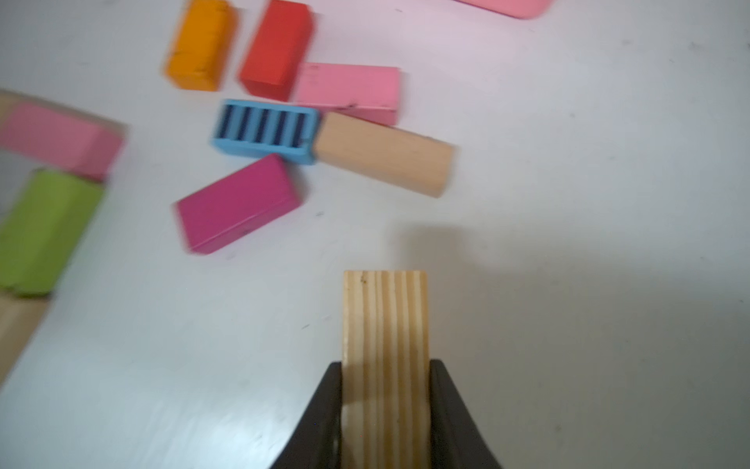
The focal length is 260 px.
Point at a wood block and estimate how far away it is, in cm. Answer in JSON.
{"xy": [386, 342], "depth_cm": 8.3}
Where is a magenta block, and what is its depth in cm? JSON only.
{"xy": [254, 196], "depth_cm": 13.9}
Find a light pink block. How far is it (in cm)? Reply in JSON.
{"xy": [352, 90], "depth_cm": 15.4}
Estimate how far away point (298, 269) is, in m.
0.142
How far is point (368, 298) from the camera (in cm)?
8.9
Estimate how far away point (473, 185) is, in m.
0.152
